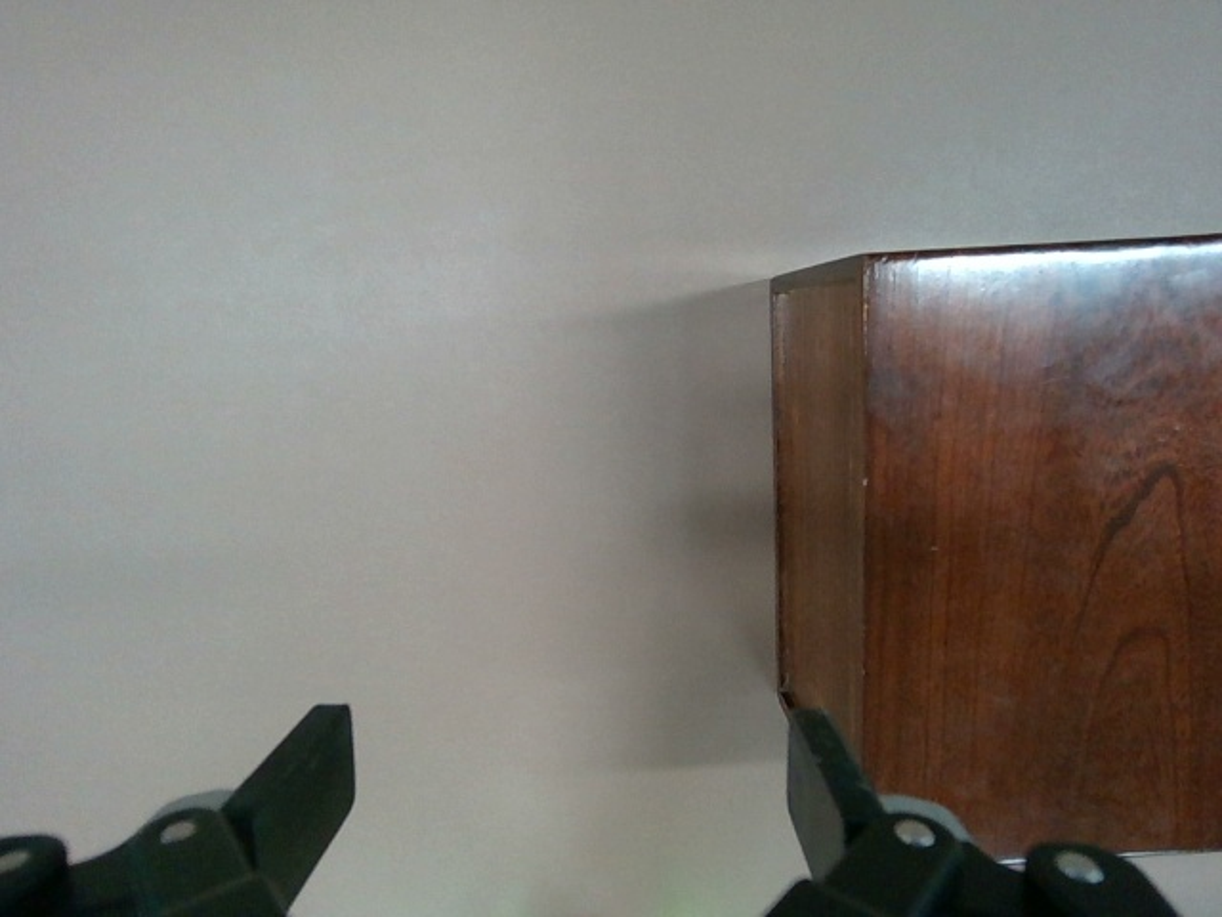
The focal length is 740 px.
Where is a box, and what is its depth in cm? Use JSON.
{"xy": [1012, 554], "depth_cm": 38.8}
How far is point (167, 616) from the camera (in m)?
0.615
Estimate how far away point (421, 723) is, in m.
0.635
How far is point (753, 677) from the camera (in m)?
0.629
